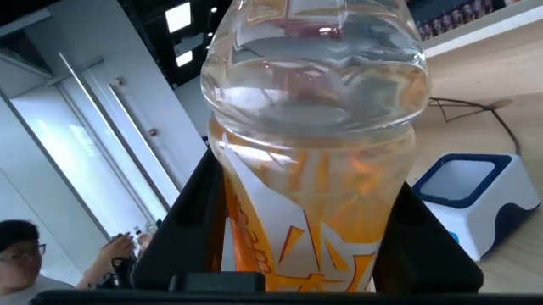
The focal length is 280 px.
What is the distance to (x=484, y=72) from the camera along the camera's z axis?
61.4cm

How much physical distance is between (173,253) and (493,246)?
0.360 m

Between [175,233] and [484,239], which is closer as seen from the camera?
[175,233]

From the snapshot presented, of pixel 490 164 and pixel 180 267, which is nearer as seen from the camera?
pixel 180 267

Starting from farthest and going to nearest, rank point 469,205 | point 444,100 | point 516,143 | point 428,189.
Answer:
1. point 444,100
2. point 516,143
3. point 428,189
4. point 469,205

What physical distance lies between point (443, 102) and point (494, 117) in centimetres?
20.4

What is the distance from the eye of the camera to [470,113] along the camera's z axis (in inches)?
24.45

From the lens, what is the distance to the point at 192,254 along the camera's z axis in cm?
7.0

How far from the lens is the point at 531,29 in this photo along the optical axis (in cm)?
49.6

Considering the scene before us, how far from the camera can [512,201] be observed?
0.306 meters

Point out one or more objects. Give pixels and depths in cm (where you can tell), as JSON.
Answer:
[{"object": "bottle", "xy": [314, 161]}, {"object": "scanner", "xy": [471, 199], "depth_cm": 29.7}]

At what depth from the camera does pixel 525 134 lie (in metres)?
0.450

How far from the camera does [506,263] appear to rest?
11.04 inches

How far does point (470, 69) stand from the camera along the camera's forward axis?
638 millimetres

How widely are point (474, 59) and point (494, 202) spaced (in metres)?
0.471

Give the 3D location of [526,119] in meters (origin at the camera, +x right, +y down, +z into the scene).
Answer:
(0.459, -0.061, 0.486)

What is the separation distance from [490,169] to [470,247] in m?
0.096

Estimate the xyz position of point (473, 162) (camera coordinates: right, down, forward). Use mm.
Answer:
(255, 11, 341)
